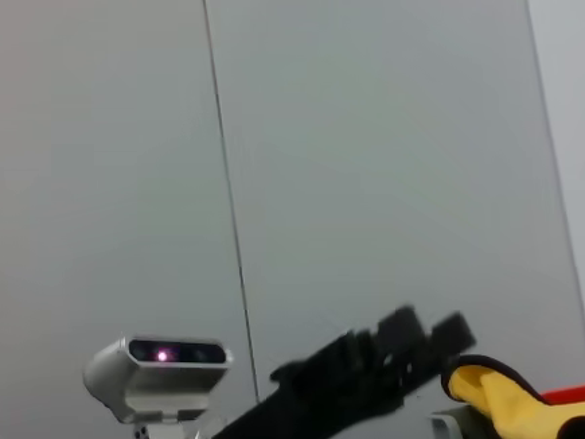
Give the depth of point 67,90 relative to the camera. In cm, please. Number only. 80.6
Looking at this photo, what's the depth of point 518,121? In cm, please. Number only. 93.7
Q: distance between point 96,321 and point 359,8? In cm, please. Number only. 43.4
